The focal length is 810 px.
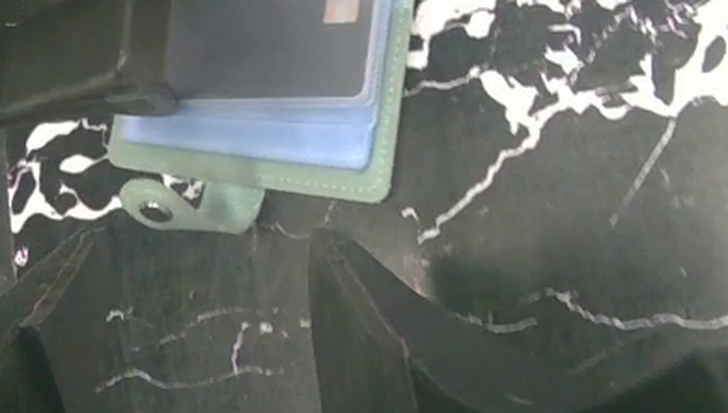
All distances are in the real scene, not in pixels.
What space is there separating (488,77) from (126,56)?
121 mm

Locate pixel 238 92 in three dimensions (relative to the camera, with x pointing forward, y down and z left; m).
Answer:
(0.259, -0.037, 0.041)

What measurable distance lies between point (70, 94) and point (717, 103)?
158mm

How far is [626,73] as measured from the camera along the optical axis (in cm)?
22.5

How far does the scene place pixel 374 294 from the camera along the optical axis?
4.25 inches

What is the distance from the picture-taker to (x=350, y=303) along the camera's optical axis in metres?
0.105

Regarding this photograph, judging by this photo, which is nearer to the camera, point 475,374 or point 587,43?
point 475,374

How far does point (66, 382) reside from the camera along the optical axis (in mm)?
101

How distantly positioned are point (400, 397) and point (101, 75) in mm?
97

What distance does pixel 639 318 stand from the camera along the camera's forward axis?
0.220 meters

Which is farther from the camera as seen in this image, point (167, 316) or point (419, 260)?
point (167, 316)

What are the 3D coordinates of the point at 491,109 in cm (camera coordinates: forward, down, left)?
(23.6, -2.8, -3.5)

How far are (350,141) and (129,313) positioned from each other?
0.100 metres

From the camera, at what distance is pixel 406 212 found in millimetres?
243

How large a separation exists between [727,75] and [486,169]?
6.3 cm

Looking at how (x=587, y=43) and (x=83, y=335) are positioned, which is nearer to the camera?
(x=83, y=335)

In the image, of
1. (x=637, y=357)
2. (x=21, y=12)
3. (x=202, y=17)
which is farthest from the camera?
(x=202, y=17)

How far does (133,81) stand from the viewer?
0.146 m

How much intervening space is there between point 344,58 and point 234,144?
0.045 meters

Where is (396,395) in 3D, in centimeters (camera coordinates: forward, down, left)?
(7.9, 1.8, -0.3)

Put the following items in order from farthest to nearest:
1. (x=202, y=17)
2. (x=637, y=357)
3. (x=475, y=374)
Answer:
(x=202, y=17) → (x=637, y=357) → (x=475, y=374)

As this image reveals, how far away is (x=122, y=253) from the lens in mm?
276

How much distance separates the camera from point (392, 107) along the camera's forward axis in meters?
0.241
